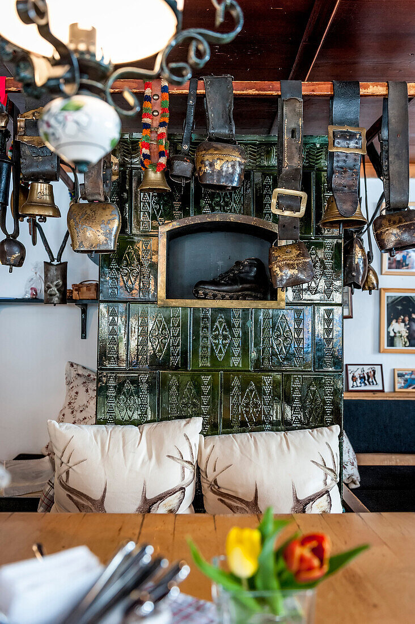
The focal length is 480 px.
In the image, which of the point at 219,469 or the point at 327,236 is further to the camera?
the point at 327,236

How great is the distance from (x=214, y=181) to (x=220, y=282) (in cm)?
65

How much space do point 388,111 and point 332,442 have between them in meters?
1.46

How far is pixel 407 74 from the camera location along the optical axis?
8.33 ft

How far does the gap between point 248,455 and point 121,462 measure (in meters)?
0.54

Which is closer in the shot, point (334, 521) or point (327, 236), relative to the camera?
point (334, 521)

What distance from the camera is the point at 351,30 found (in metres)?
2.12

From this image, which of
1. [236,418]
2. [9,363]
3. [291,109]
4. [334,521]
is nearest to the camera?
[334,521]

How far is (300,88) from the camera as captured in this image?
1965 millimetres

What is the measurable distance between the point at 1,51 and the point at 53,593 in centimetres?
114

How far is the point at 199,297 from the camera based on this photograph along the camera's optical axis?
7.94ft

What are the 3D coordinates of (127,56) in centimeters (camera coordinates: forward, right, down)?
(126, -21, -67)

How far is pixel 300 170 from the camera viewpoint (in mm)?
1985

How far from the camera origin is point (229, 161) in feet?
6.23

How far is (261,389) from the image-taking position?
2.40 m

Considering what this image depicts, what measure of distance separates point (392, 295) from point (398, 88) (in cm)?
210

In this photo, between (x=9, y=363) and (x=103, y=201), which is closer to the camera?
(x=103, y=201)

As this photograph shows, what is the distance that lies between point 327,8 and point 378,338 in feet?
8.35

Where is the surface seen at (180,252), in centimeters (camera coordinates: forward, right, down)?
(272, -15, -34)

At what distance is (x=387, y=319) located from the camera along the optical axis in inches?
150

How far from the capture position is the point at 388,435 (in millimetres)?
3527

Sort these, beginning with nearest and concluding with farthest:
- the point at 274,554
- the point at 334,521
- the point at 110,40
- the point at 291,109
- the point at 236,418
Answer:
the point at 274,554
the point at 110,40
the point at 334,521
the point at 291,109
the point at 236,418

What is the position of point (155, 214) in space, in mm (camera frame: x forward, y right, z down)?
(2410, -262, -492)
